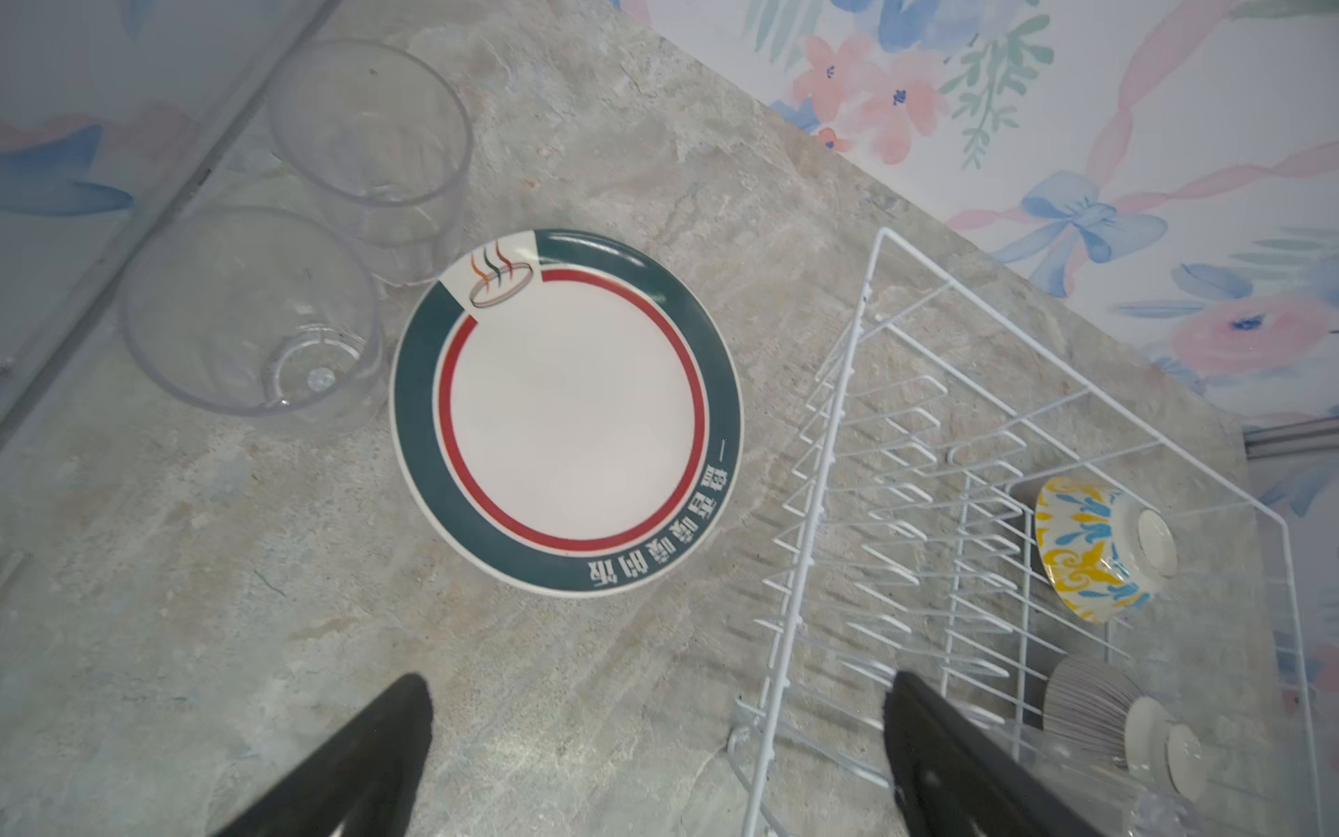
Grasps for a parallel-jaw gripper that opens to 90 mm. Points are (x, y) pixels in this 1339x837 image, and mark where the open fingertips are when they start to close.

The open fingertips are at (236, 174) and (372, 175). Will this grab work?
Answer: Yes

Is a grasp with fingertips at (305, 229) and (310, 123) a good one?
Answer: No

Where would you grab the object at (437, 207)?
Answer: [[285, 202], [483, 206]]

